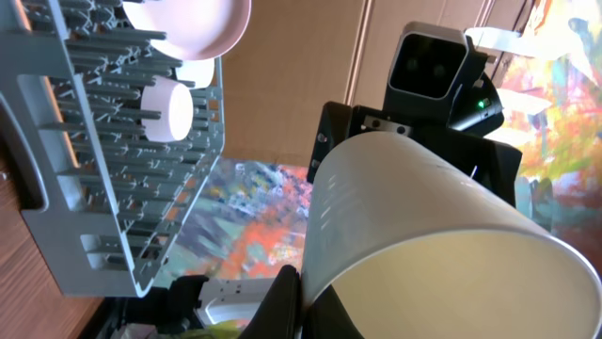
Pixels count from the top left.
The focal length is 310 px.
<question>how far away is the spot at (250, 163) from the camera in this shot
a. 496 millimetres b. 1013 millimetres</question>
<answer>b</answer>
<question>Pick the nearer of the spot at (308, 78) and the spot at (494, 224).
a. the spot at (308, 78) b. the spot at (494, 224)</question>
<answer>b</answer>
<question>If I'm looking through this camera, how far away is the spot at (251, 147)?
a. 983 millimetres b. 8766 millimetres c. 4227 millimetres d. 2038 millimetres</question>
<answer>a</answer>
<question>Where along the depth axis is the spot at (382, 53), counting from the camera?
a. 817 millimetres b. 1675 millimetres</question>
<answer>a</answer>
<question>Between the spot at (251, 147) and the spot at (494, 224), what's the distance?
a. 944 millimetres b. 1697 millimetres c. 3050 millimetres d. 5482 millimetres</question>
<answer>a</answer>
